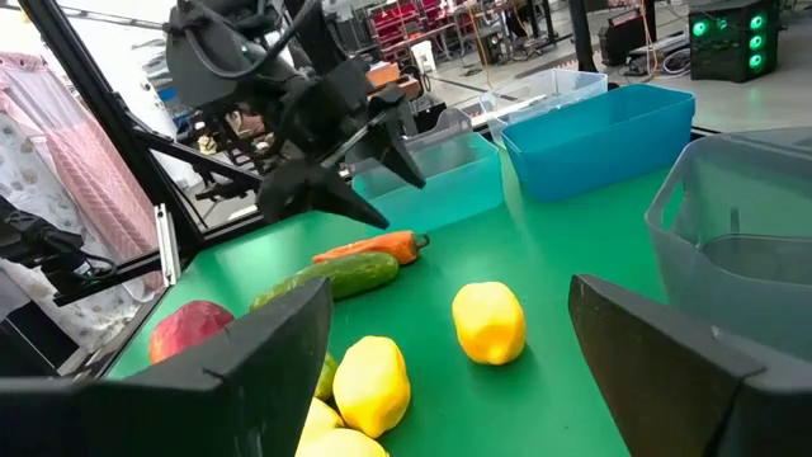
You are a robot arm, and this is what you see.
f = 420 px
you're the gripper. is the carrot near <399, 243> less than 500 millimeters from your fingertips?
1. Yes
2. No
1

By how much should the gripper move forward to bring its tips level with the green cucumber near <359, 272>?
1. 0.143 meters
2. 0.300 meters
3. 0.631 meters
2

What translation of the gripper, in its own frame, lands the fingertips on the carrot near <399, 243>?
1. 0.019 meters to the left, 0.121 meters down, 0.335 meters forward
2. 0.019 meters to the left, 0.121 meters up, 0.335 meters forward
1

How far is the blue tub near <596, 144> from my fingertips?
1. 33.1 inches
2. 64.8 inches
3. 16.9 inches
3

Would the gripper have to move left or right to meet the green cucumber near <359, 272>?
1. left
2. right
1

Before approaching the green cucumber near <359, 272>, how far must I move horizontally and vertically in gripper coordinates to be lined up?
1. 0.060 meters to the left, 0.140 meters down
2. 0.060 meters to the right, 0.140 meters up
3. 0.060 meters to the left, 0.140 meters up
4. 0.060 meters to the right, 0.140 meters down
1

